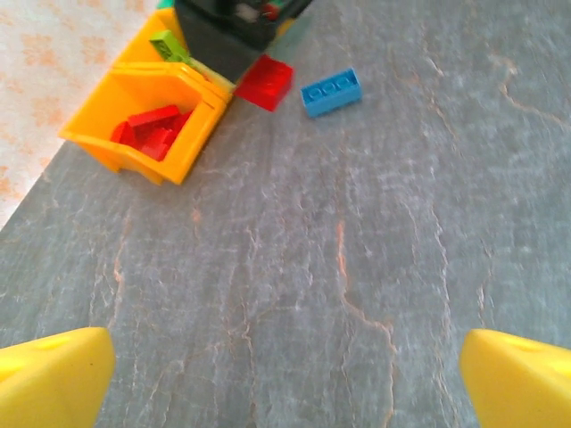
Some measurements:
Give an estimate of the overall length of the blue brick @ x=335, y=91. 64 mm.
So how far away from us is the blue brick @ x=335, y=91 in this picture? 392 mm.
